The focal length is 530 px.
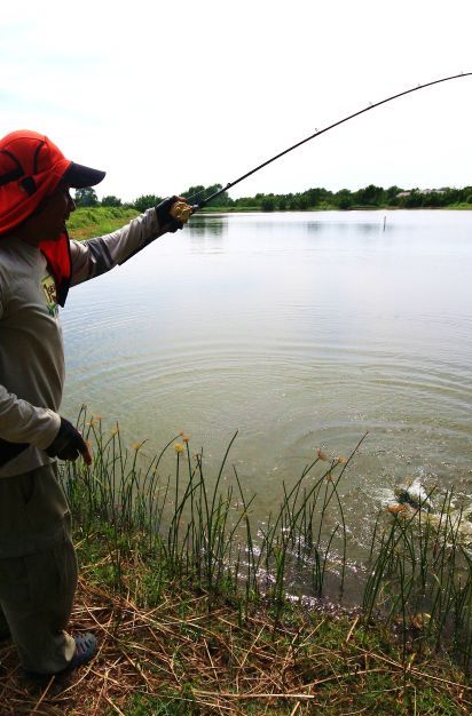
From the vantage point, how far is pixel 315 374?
8.04 m

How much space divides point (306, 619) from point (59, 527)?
1658 millimetres

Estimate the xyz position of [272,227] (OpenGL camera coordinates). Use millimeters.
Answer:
(3246, 12345, -51429)

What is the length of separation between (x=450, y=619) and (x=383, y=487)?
1.75 m

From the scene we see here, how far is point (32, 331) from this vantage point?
1789 millimetres

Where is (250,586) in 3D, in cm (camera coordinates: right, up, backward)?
(8, -144, -331)

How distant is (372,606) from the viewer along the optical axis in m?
2.88

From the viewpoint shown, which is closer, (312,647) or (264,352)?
(312,647)

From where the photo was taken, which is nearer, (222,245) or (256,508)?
(256,508)

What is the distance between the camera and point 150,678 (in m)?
2.22

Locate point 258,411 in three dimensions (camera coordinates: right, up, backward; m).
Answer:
(0.26, -0.67, -6.67)

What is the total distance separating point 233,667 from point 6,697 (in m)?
0.98

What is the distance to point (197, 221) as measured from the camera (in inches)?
2632

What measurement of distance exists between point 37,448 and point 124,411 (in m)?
4.85

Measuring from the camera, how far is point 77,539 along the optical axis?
3276mm

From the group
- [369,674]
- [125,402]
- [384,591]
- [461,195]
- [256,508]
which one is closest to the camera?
[369,674]

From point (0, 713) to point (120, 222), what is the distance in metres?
46.5

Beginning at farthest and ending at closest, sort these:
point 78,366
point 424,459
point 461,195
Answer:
point 461,195, point 78,366, point 424,459

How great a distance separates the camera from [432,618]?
9.49 ft

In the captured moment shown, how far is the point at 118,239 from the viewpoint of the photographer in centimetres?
270

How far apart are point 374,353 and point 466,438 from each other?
3.13 meters

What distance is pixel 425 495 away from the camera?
15.4 ft

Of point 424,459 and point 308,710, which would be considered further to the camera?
point 424,459
